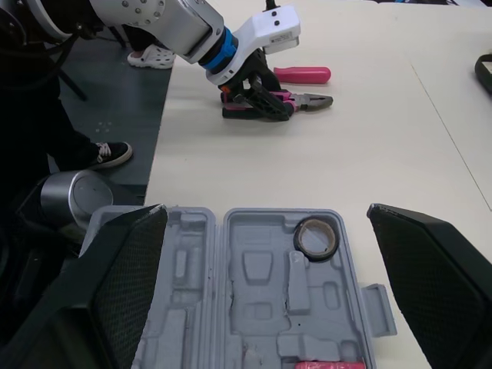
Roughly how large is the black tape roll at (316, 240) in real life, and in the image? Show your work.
True size ≈ 4.4 cm
Endpoints: (299, 223), (332, 256)
Apparent size = √((332 - 299)² + (256 - 223)²) = 47 px
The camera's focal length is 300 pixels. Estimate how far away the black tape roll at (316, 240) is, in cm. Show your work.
Distance from the camera = focal length · true size / apparent size = 300 · 4.4 / 47 = 28.1 cm
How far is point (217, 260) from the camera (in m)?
0.275
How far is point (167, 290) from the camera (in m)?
0.263
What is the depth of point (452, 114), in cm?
44.4
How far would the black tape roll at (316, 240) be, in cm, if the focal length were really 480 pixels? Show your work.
Distance from the camera = focal length · true size / apparent size = 480 · 4.4 / 47 = 44.9 cm
